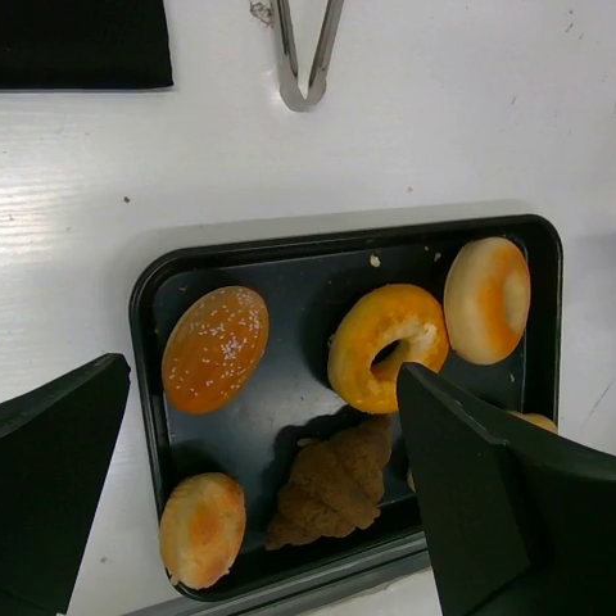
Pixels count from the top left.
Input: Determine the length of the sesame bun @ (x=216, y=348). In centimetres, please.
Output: It's 8.3 centimetres long.
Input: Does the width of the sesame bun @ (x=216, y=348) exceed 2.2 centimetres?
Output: Yes.
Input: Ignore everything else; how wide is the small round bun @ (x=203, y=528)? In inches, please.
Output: My estimate is 2.1 inches.
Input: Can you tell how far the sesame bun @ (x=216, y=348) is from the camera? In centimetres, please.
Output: Close to 28.5 centimetres.
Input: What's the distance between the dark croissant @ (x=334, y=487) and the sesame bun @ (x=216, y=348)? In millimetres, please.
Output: I get 126 millimetres.
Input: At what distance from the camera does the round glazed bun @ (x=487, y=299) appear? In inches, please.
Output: Looks like 13.3 inches.
